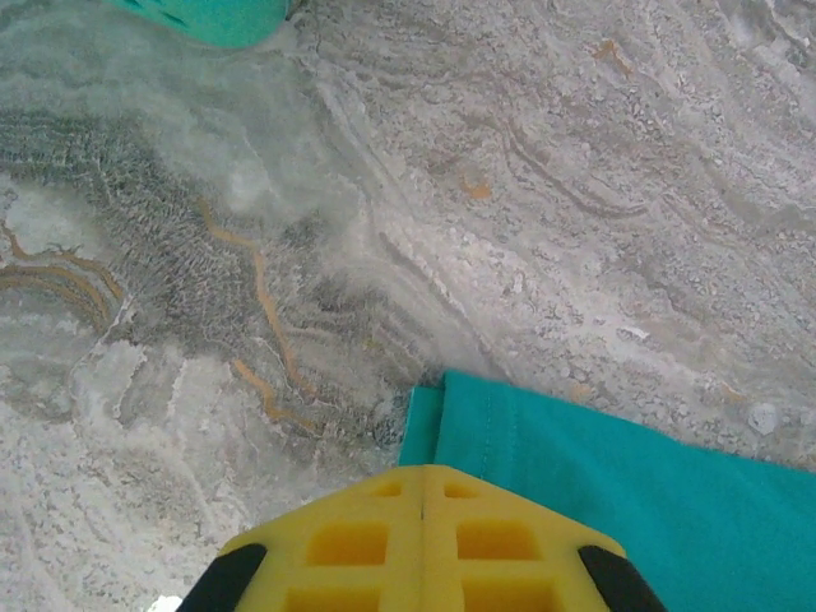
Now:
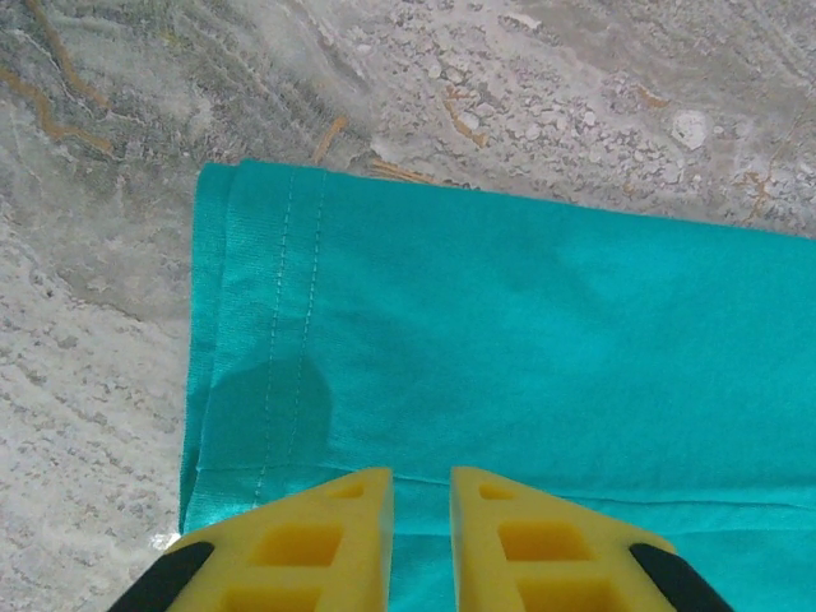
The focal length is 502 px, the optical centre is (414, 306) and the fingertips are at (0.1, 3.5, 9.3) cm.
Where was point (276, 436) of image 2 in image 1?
out of view
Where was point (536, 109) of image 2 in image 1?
[641, 401]
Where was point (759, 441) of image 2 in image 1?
out of view
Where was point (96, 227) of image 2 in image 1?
[294, 489]
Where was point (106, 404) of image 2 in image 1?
out of view
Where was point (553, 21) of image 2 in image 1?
[659, 332]
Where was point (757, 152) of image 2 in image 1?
out of view
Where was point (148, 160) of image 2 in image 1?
[340, 437]
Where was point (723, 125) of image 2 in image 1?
[790, 415]
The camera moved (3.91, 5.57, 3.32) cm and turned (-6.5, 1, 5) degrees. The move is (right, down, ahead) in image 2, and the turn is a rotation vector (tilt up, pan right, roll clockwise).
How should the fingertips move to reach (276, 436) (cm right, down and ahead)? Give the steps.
Match in image 1: out of view, so can't triangulate
Depth by eye: about 11.7 cm
Right of the camera = (x - centre x) * depth / focal length = (276 - 414) * 11.7 / 502 = -3.2 cm
Down from the camera = (y - centre y) * depth / focal length = (436 - 306) * 11.7 / 502 = 3.0 cm
Offset = (right, down, depth) - fingertips = (-3.2, 3.0, 11.7) - (0.1, 3.5, 9.3) = (-3.3, -0.5, 2.4) cm
Between the fingers? no
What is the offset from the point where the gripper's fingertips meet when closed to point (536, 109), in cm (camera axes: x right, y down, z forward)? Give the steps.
Match in image 1: (641, 401)
Lens distortion: small
Without the rotation = (641, 401) rotated by (6.5, -1, -5) degrees = (633, 323)
Shift in y = 323 - 109 = 214 px
Pixels from centre = 323 - 306 = 17 px
Depth = (focal length * move down - pixels from centre * move ahead) / shift = (502 * 5.57 - 17 * 3.32) / 214 = (2796.14 - 56.44) / 214 = 2739.7 / 214 = 12.8 cm
Right of the camera = (x - centre x) * depth / focal length = (536 - 414) * 12.8 / 502 = 3.1 cm
Down from the camera = (y - centre y) * depth / focal length = (109 - 306) * 12.8 / 502 = -5.0 cm
Offset = (right, down, depth) - fingertips = (3.1, -5.0, 12.8) - (0.1, 3.5, 9.3) = (3.0, -8.5, 3.5) cm
Between the fingers? no
